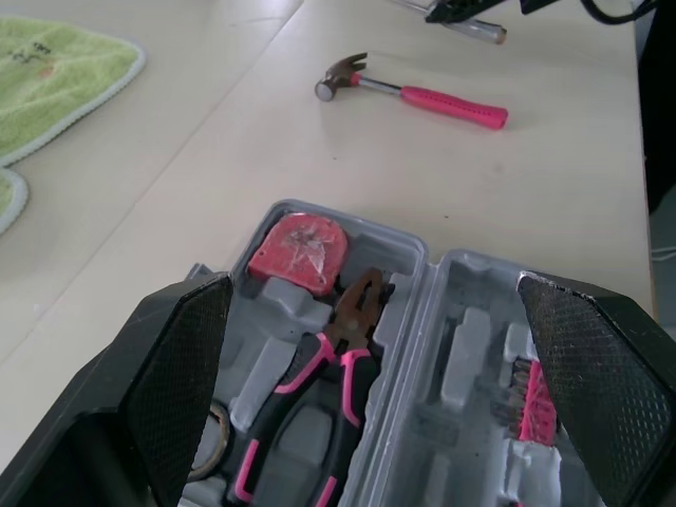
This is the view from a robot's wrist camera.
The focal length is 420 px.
### For the surface at (318, 455) and the surface at (600, 332), which is farther from the camera? Use a full sentence.
From the camera's viewpoint, the farther of the surface at (318, 455) and the surface at (600, 332) is the surface at (318, 455).

### What's the camera depth reading for the surface at (355, 472)? [centimeters] Use a full sentence.
From the viewpoint of this photo, the surface at (355, 472) is 21.1 cm away.

### From the surface at (467, 104), how far is the surface at (355, 472)? [centimeters] Use a full sentence.
Taking depth into account, the surface at (467, 104) and the surface at (355, 472) are 32.8 cm apart.

